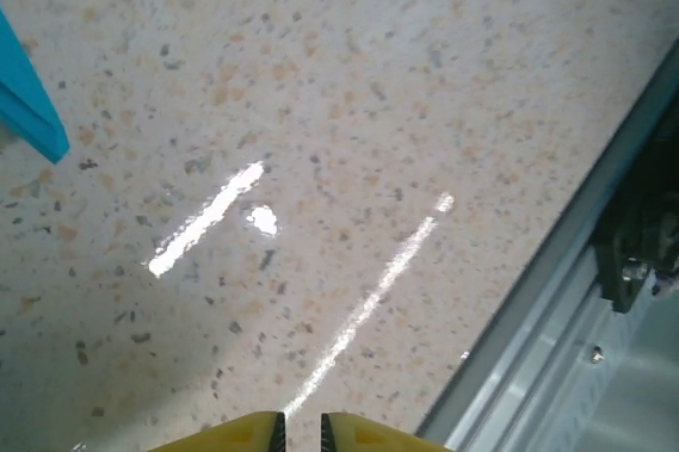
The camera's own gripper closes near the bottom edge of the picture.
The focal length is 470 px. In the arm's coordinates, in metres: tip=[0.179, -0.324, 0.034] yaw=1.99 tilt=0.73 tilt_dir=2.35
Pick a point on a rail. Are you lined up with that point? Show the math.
Rail: at (561, 335)
Where the gripper would land if lowered straight down: (232, 382)
Error right in the picture ~ 0.192 m
Error up in the picture ~ -0.038 m, ignoring height (the point only appears above the landing spot because of the viewpoint)
Picture right, in the arm's axes = (cos(yaw), sin(yaw)) = (cos(1.99), sin(1.99)) = (-0.407, 0.913)
Picture up, in the arm's axes = (-sin(yaw), cos(yaw)) = (-0.913, -0.407)
Move = error right * picture right + error up * picture up = 0.192 * (-0.407, 0.913) + (-0.038) * (-0.913, -0.407) = (-0.043, 0.191) m
Goal = tip + move = (0.179, -0.324) + (-0.043, 0.191) = (0.136, -0.133) m
Distance to move = sqrt((-0.043)**2 + 0.191**2) = 0.196 m
Lined up (within 0.02 m)? 0.196 >= 0.02, so no
